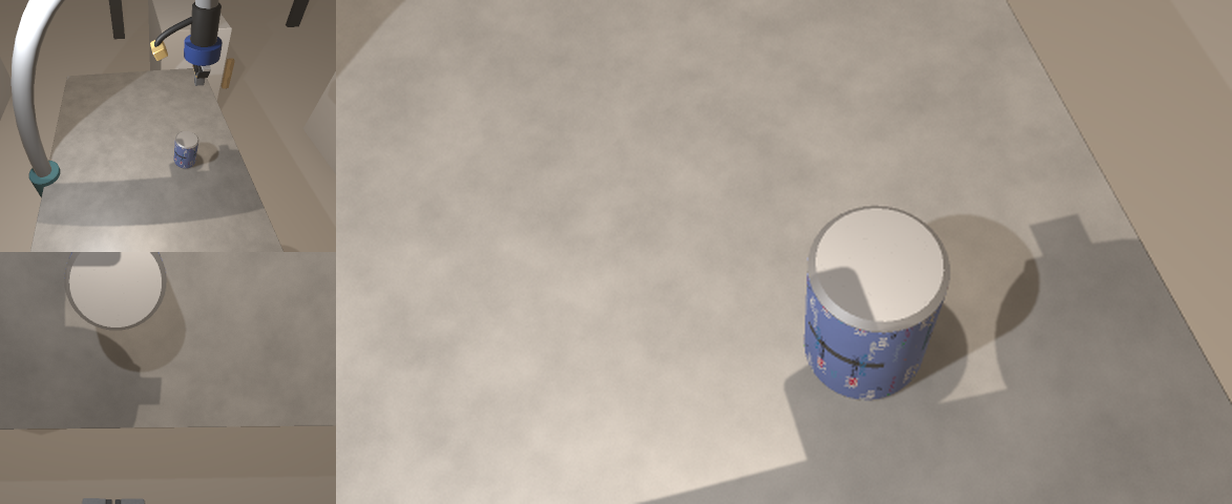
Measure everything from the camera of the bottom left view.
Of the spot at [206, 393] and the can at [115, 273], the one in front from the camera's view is the can at [115, 273].
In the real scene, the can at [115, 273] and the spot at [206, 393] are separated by 22 centimeters, point to point.
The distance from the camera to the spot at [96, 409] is 47 centimeters.
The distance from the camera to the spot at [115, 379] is 46 centimeters.
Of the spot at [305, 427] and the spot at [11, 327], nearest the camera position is the spot at [11, 327].
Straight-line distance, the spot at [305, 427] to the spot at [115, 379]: 120 centimeters.
